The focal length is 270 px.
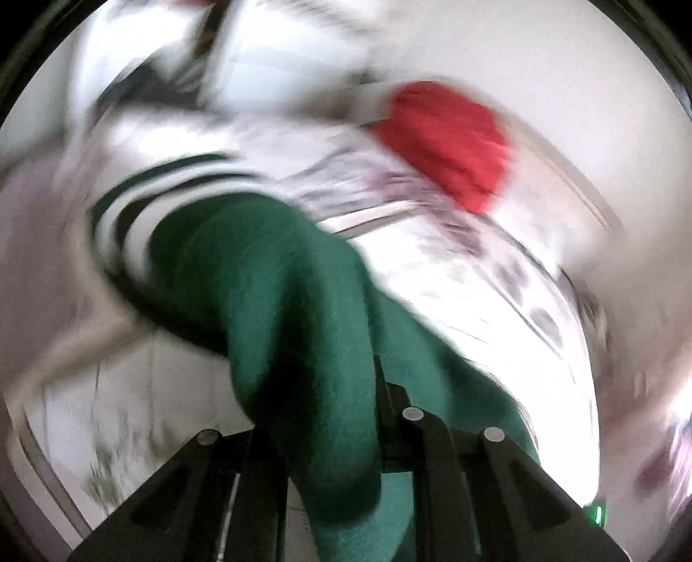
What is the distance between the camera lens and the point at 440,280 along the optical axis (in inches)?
20.23

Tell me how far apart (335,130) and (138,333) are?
98.6 centimetres

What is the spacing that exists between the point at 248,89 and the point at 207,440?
1384mm

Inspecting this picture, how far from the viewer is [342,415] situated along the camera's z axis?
70 millimetres

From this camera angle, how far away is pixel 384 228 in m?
0.544

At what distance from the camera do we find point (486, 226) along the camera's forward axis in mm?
945

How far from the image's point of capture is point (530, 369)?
1.556 ft

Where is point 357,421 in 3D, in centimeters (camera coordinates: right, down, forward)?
(0.3, 3.7, 7.0)

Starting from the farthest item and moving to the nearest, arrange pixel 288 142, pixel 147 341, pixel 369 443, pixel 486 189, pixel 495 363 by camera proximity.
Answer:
pixel 486 189 → pixel 288 142 → pixel 495 363 → pixel 147 341 → pixel 369 443

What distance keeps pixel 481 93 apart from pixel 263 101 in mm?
1219

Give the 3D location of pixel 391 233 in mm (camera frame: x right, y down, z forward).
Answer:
(91, -121, 542)

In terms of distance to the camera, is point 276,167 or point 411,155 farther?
point 411,155

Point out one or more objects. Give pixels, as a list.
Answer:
- green garment (277, 276)

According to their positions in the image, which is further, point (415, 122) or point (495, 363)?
point (415, 122)

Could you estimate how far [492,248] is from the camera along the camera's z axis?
80.5 cm

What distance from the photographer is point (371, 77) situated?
134.1cm

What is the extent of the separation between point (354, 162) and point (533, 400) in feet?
2.554

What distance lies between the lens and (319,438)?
6.6cm
